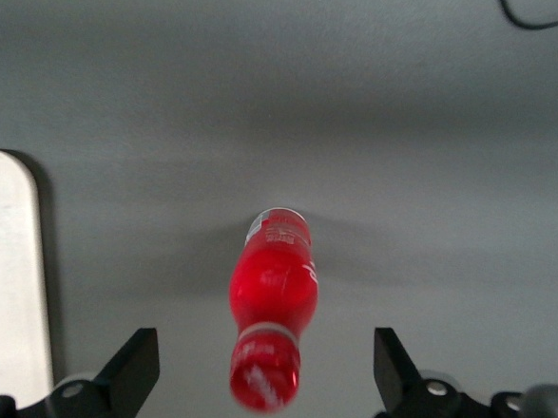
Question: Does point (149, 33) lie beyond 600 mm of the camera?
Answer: no

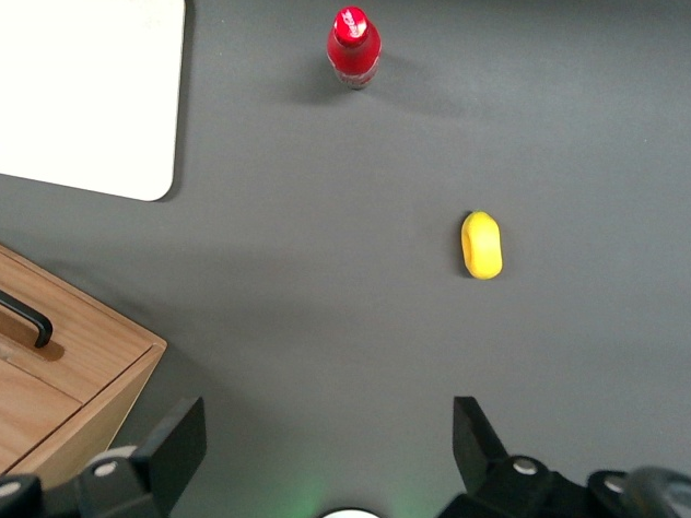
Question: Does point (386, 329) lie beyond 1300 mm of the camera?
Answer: no

